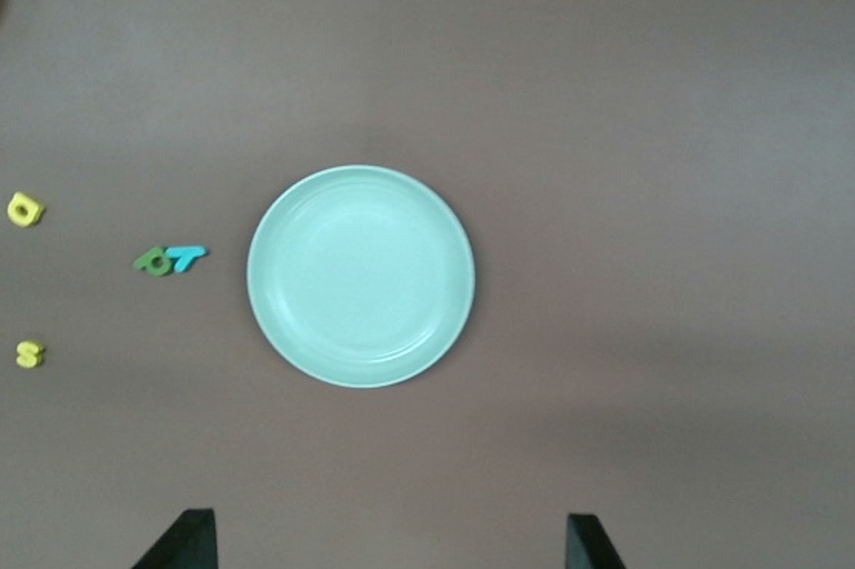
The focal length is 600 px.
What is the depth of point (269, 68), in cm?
51.2
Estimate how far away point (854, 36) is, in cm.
50.2
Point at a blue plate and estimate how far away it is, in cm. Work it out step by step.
Location: (362, 280)
Edge pixels: (248, 276), (474, 276)
Size in pixels = 474 - 248 = 226 px
True size ≈ 19.9 cm
Distance from the camera = focal length · true size / size in pixels = 600 · 19.9 / 226 = 52.8 cm
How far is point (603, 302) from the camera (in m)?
0.55
